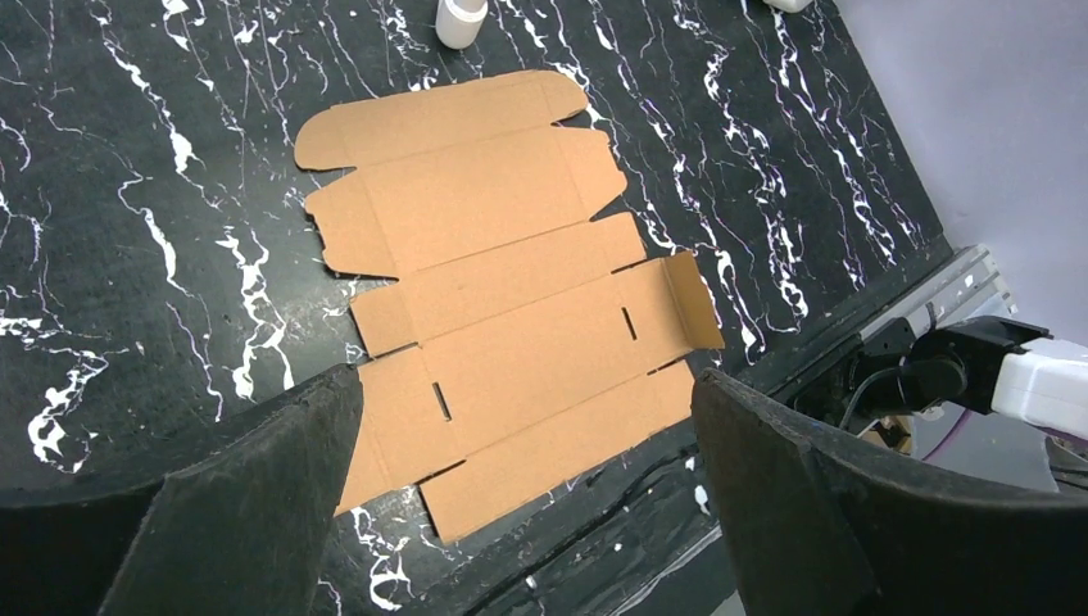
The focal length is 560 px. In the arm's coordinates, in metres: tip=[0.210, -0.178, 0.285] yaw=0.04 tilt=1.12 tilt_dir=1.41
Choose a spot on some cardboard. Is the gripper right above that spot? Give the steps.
Cardboard: at (526, 327)
Where the gripper would land: (385, 409)
Error right in the image ≈ 0.107 m
Error up in the image ≈ 0.066 m
Image right, in the arm's axes = (cos(yaw), sin(yaw)) = (cos(0.04), sin(0.04)) = (0.999, 0.040)
Image up, in the arm's axes = (-sin(yaw), cos(yaw)) = (-0.040, 0.999)
Move = error right · image right + error up · image up = 0.107 · (0.999, 0.040) + 0.066 · (-0.040, 0.999) = (0.104, 0.070) m
Target = tip + move = (0.210, -0.178) + (0.104, 0.070) = (0.314, -0.108) m
Length of the move = √(0.104² + 0.070²) = 0.125 m
Lined up (within 0.02 m)? 0.125 ≥ 0.02, so no
